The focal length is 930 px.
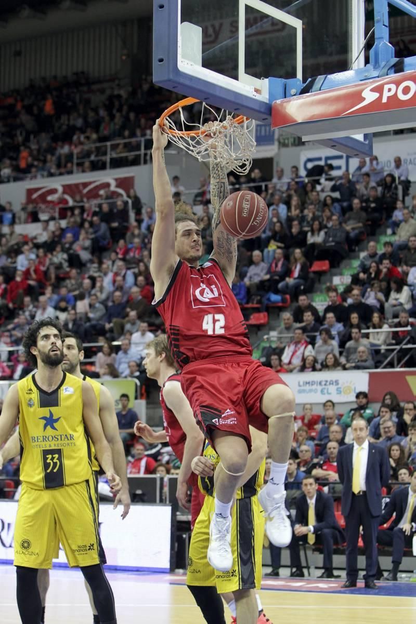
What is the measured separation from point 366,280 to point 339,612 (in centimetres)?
912

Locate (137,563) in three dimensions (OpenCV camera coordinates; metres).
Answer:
(-0.97, 3.46, 12.77)

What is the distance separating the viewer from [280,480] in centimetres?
561

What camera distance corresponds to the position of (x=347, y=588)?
1100 cm

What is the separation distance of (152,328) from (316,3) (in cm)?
1268

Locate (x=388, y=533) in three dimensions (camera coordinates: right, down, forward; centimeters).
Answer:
(239, 294, 1231)

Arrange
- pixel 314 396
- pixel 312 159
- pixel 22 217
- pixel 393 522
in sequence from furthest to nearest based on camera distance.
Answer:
pixel 22 217 → pixel 312 159 → pixel 314 396 → pixel 393 522

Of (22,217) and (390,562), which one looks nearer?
(390,562)

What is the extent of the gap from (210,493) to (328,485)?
287 inches

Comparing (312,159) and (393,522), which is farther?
(312,159)

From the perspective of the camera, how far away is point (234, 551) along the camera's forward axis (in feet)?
19.2

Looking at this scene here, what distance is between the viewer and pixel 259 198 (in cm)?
591

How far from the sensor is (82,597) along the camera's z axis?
10.3 metres

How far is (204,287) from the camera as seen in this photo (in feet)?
19.1

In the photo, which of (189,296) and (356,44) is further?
(356,44)

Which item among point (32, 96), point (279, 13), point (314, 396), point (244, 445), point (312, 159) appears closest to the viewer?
point (244, 445)

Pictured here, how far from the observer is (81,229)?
23797mm

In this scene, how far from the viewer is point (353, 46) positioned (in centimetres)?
701

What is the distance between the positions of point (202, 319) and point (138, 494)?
8169 mm

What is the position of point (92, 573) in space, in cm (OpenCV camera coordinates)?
(-75, 168, 599)

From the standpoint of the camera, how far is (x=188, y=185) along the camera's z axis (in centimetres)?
2448

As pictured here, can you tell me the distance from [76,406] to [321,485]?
290 inches

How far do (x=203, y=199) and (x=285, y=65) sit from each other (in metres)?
15.5
